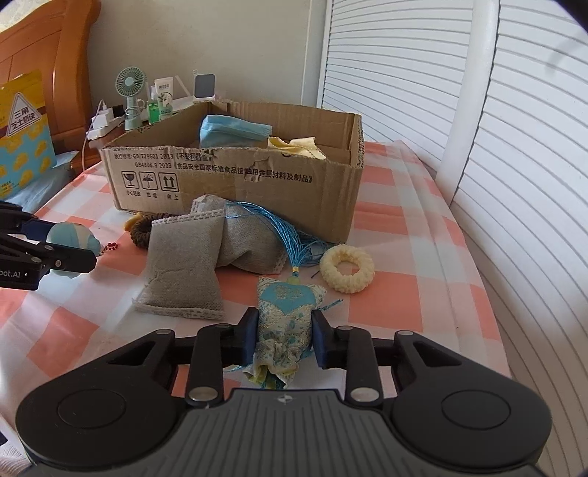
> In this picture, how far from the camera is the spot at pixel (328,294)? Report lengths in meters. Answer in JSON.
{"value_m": 0.19}
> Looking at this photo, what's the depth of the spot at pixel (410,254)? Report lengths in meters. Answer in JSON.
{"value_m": 0.23}
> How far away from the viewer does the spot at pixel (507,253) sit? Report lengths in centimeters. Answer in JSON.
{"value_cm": 26}
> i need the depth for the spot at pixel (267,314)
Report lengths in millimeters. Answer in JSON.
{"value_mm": 138}
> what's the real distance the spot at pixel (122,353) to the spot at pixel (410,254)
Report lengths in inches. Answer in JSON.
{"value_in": 9}
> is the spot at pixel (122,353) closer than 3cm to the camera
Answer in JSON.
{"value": false}
